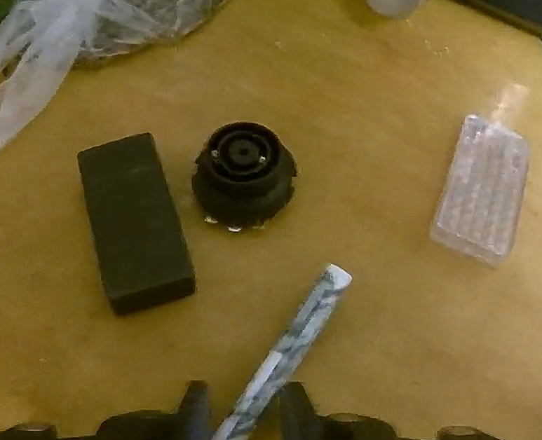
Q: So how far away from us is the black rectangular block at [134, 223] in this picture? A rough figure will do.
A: I'd say 18 cm.
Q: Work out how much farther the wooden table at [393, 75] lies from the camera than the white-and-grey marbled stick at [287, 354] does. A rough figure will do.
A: 8 cm.
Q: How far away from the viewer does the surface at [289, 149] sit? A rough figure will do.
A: I'd say 22 cm.
